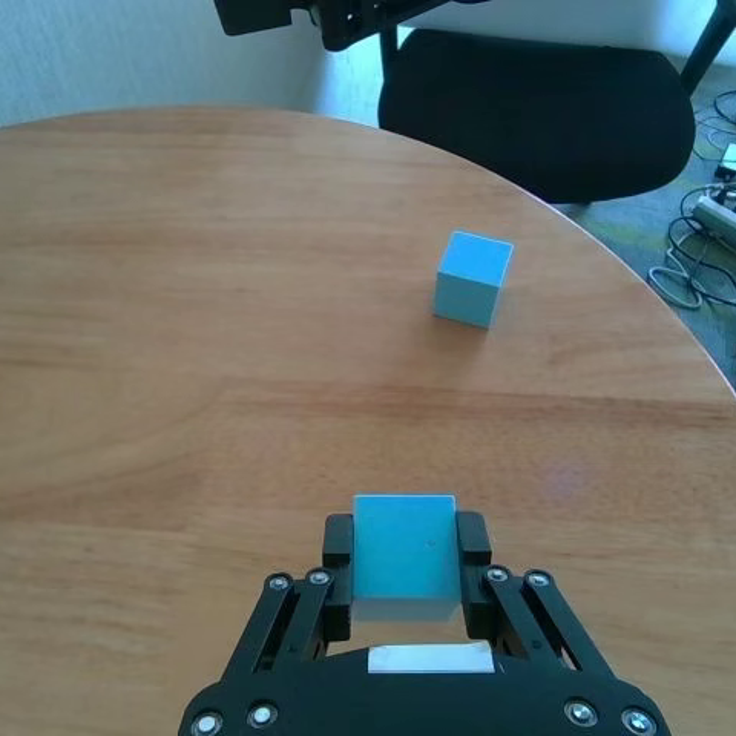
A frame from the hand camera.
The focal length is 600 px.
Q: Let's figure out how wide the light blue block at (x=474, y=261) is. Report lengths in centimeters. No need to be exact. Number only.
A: 3
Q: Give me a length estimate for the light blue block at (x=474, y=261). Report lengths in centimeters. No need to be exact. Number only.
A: 4
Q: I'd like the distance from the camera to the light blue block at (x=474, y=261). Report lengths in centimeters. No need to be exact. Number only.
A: 28
